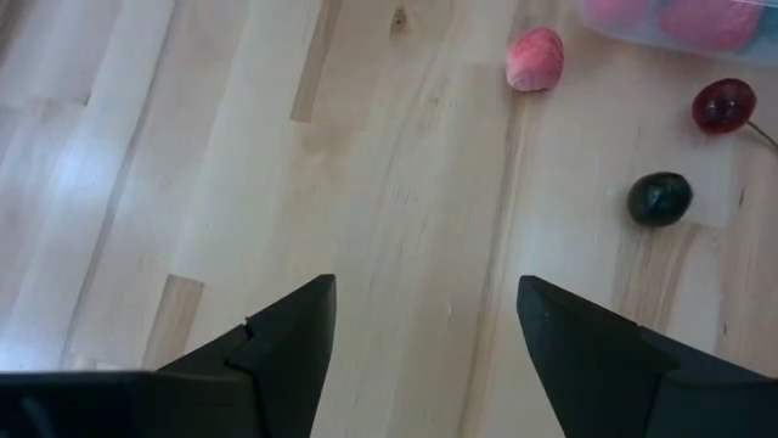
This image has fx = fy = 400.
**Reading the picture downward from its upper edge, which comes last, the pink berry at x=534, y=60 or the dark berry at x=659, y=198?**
the dark berry

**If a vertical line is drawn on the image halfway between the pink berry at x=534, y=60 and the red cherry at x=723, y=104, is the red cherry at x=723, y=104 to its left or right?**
right

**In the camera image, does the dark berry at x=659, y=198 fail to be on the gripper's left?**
yes

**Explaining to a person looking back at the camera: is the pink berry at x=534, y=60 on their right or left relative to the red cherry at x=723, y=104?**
right

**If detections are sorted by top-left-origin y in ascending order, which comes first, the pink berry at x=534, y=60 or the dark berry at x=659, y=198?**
the pink berry

